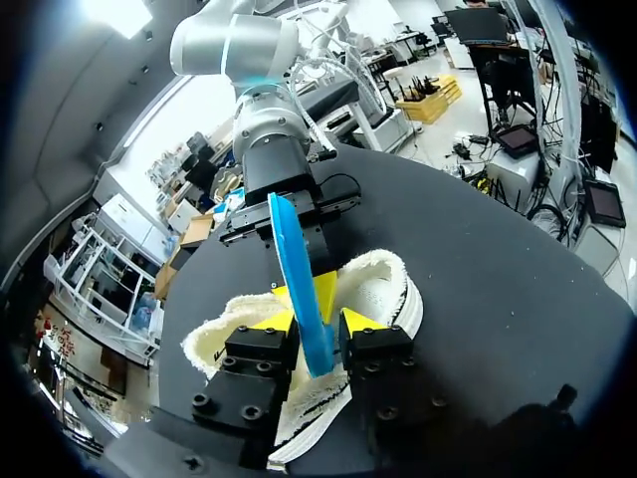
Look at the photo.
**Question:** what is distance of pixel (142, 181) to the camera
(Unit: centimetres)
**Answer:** 341.6 cm, roughly.

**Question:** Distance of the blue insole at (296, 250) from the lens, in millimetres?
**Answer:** 103 mm from the camera.

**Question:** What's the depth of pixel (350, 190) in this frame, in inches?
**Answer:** The depth is 7.2 in.

